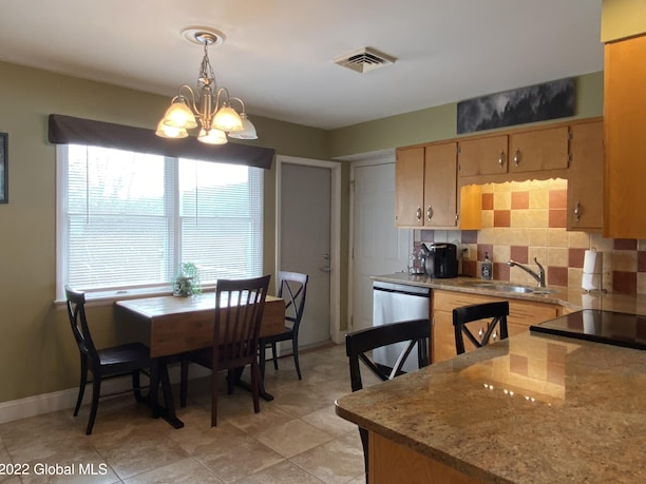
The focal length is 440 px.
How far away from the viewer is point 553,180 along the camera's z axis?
11.3 feet

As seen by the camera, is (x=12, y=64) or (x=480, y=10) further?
(x=12, y=64)

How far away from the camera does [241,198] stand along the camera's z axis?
14.0 feet

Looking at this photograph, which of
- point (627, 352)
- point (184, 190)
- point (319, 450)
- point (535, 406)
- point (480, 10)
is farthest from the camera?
point (184, 190)

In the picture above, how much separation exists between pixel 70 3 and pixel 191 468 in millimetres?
2493

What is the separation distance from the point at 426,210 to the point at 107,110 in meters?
2.75

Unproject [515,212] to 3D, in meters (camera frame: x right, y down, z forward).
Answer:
(1.60, -0.25, 3.69)

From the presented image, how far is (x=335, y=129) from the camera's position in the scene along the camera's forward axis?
16.0 feet

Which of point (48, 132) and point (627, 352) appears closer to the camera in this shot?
point (627, 352)

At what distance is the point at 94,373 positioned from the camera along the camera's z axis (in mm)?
2807

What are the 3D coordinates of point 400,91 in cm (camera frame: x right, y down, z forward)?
(62, -121, 353)

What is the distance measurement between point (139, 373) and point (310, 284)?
2020mm

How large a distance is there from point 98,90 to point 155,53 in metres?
0.85

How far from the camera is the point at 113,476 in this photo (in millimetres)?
2376

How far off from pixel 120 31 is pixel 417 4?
1.63 m

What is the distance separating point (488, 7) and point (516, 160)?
1.46 metres

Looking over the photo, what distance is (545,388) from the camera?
1.22 meters

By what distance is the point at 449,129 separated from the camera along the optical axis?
3.85 meters

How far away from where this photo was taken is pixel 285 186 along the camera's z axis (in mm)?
4634

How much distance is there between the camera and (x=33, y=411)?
3.12 metres

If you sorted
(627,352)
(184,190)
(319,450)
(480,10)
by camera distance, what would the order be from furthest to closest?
(184,190), (319,450), (480,10), (627,352)

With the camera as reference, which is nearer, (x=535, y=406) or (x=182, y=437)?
(x=535, y=406)

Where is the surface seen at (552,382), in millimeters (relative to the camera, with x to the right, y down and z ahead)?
(656, 401, 1269)
